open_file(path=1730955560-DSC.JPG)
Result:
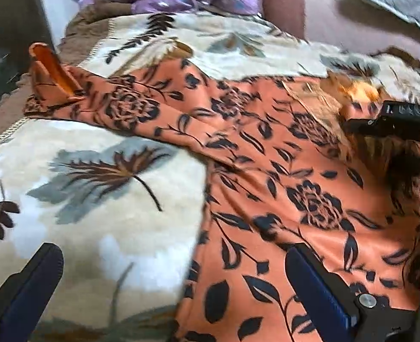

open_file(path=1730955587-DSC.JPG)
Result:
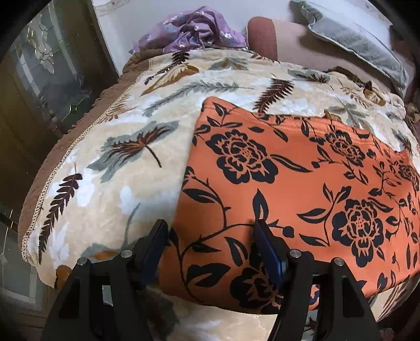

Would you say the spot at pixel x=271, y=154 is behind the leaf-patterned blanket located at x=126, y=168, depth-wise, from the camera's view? no
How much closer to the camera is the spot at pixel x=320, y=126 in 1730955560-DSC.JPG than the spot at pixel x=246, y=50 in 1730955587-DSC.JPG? 4.3 in
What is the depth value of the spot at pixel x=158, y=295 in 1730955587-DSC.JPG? 4.6 in
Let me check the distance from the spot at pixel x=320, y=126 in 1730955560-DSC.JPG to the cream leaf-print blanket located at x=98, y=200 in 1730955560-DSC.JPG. 10.9 in
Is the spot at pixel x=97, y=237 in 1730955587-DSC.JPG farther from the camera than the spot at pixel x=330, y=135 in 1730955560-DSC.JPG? no
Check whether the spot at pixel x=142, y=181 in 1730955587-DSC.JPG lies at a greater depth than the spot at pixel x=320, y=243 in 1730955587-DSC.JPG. yes
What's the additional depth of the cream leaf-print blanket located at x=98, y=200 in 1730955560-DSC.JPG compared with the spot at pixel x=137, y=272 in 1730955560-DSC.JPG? 1.3 in
